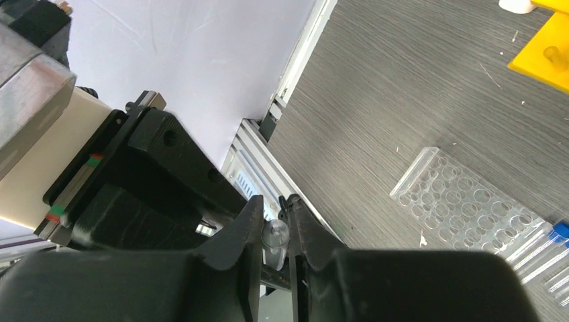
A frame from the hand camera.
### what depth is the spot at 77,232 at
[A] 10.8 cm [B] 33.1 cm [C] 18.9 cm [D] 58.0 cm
A

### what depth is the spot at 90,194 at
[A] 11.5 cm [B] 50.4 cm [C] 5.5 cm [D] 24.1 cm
A

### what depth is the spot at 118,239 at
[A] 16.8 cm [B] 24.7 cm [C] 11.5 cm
C

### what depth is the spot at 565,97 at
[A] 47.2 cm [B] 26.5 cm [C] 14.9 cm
B

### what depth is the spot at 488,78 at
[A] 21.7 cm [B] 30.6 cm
B

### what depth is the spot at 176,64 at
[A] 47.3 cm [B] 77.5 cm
A

